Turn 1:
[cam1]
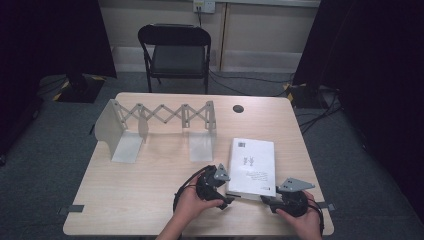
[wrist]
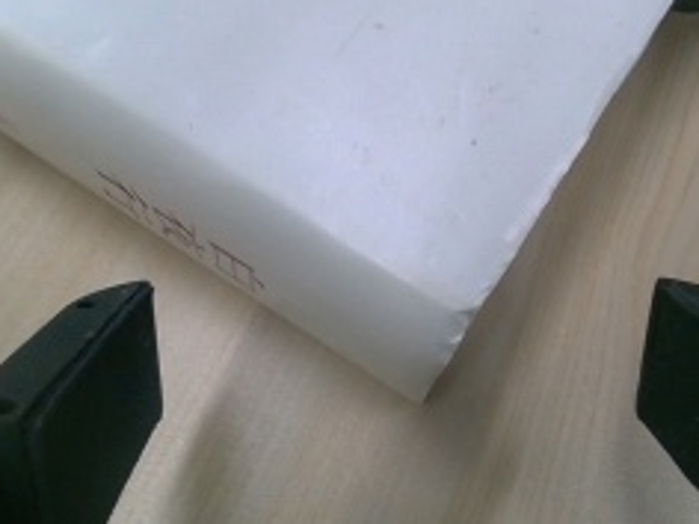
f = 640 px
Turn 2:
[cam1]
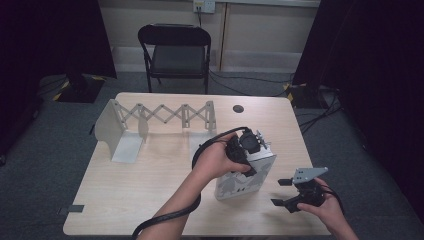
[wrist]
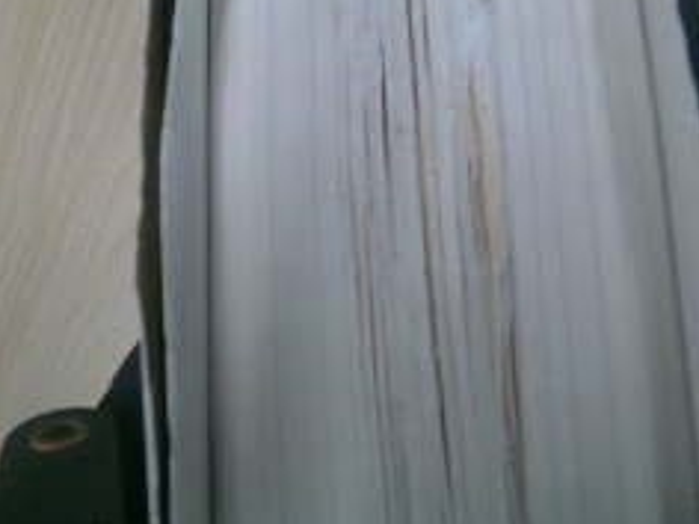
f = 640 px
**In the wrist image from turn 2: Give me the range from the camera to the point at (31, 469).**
6.7 centimeters

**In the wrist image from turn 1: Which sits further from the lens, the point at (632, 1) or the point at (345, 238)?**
the point at (632, 1)

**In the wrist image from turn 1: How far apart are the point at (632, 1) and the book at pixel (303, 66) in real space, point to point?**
6.4 centimeters

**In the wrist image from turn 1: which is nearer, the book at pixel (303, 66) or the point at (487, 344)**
the book at pixel (303, 66)

